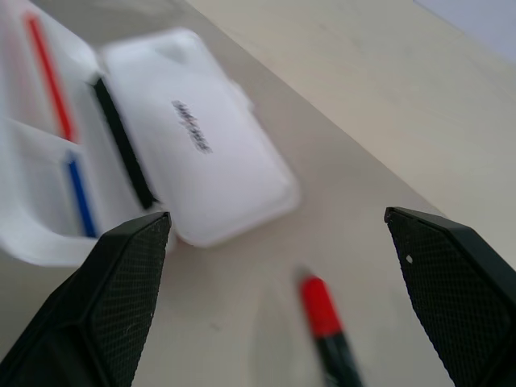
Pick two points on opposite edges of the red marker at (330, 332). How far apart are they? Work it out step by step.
Physical span ≈ 1.8 cm
Endpoints: (315, 338), (342, 329)
Apparent span = √((342 - 315)² + (338 - 329)²) = 28 px
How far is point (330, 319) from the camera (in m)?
0.197
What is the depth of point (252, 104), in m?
0.293
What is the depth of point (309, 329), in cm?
19.6
